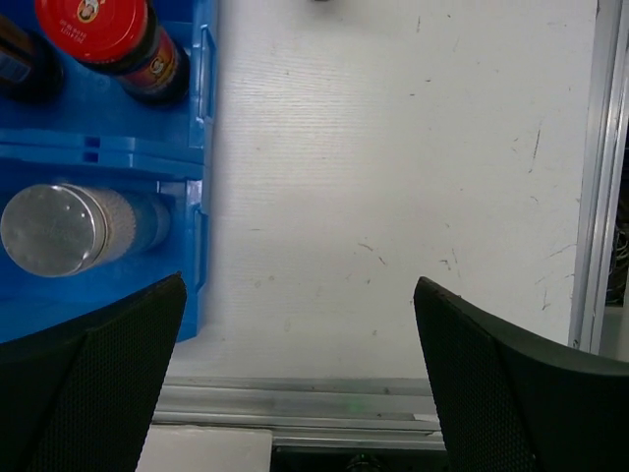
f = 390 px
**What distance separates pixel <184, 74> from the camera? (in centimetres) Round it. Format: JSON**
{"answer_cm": 34}

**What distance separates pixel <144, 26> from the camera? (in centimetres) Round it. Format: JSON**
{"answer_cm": 25}

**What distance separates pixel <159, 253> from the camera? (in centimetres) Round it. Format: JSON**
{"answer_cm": 39}

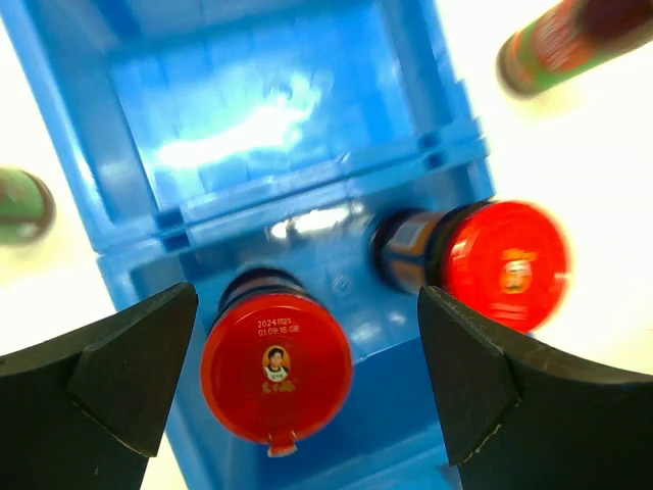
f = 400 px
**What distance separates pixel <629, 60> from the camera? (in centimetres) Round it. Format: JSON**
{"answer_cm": 35}

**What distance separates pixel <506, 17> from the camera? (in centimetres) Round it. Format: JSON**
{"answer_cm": 33}

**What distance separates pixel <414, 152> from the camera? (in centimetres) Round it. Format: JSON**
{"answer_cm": 21}

